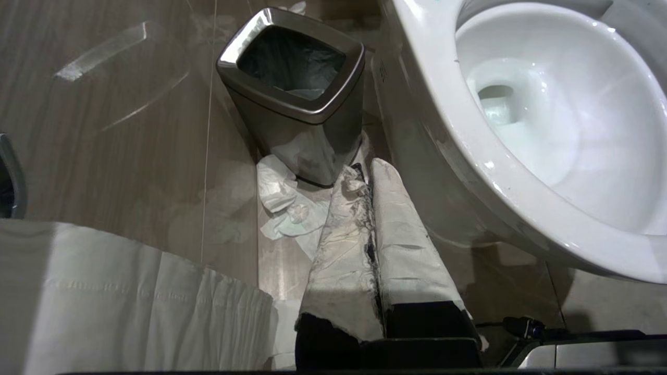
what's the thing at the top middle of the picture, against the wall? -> it's a small metallic trash can with a liner in it.
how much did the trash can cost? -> can't tell from the photo
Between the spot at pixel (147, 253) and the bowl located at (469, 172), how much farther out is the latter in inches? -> 7.4 inches
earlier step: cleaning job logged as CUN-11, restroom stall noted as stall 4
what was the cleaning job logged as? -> the cleaning job was logged as CUN-11.
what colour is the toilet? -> white
